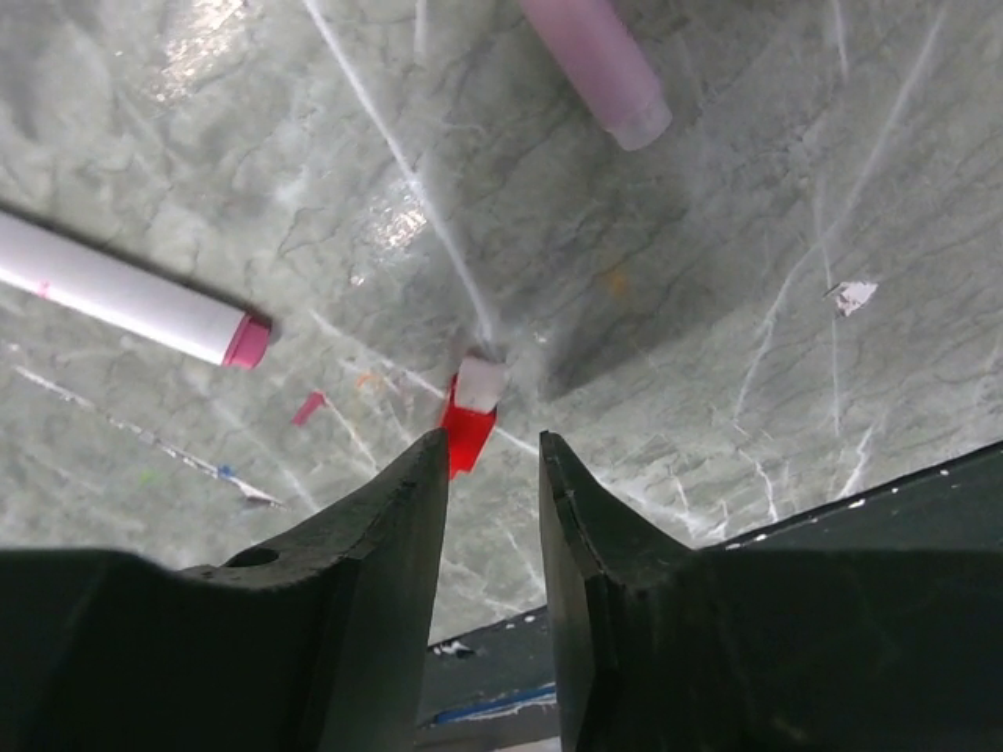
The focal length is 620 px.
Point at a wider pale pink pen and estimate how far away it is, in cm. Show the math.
Position in the image: (583, 32)
Opposite edges: (572, 80), (633, 38)
Apparent span = √((633 − 572)² + (80 − 38)²) = 74 px
Physical span ≈ 1.1 cm
Depth = focal length × physical span / apparent span = 620 × 1.1 / 74 = 9.2 cm
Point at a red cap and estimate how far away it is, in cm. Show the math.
Position in the image: (248, 343)
Opposite edges: (238, 365), (260, 322)
Apparent span = √((260 − 238)² + (365 − 322)²) = 48 px
Physical span ≈ 1.1 cm
Depth = focal length × physical span / apparent span = 620 × 1.1 / 48 = 14.2 cm
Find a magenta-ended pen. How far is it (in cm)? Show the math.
Position in the image: (47, 265)
Opposite edges: (115, 324), (138, 268)
Apparent span = √((138 − 115)² + (324 − 268)²) = 61 px
Physical span ≈ 1.3 cm
Depth = focal length × physical span / apparent span = 620 × 1.3 / 61 = 13.2 cm
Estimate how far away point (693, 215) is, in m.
0.121
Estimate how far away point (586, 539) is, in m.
0.084
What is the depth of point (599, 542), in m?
0.083
